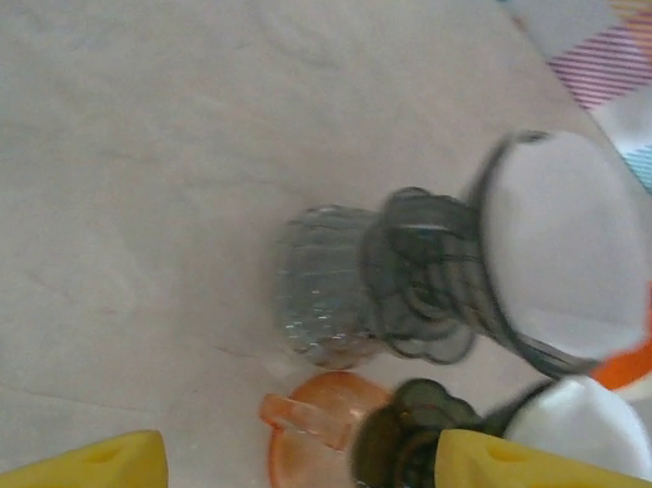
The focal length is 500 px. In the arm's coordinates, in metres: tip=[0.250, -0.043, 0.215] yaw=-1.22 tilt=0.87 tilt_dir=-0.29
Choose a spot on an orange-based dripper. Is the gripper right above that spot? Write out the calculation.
Orange-based dripper: at (311, 479)
Going straight down, the gripper lands at: (77, 403)
Gap right in the picture ≈ 0.145 m
Gap up in the picture ≈ -0.054 m
Picture right, in the arm's axes = (cos(yaw), sin(yaw)) = (cos(-1.22), sin(-1.22)) = (0.344, -0.939)
Picture up, in the arm's axes = (-sin(yaw), cos(yaw)) = (0.939, 0.344)
Move = gap right × picture right + gap up × picture up = 0.145 × (0.344, -0.939) + (-0.054) × (0.939, 0.344) = (-0.001, -0.155) m
New position = tip + move = (0.250, -0.043) + (-0.001, -0.155) = (0.249, -0.198) m
Distance to move = √((-0.001)² + (-0.155)²) = 0.155 m
Lined up (within 0.02 m)? 0.155 ≥ 0.02, so no
